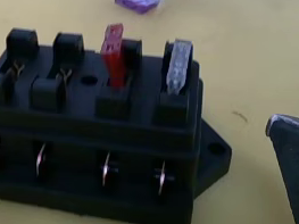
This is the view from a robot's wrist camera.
distance camera the grey fuse at pixel (180, 65)
Answer:
12.8 centimetres
Of pixel (184, 158) and pixel (213, 139), which lies nearer to the camera?
Answer:
pixel (184, 158)
How far is the red fuse at pixel (113, 55) from me, looking through this camera?
Answer:
12.7 centimetres
What is the depth value of pixel (124, 85)?
Answer:
13.0 centimetres
At what distance from the camera does pixel (137, 205) appear?
Answer:
12.5 centimetres
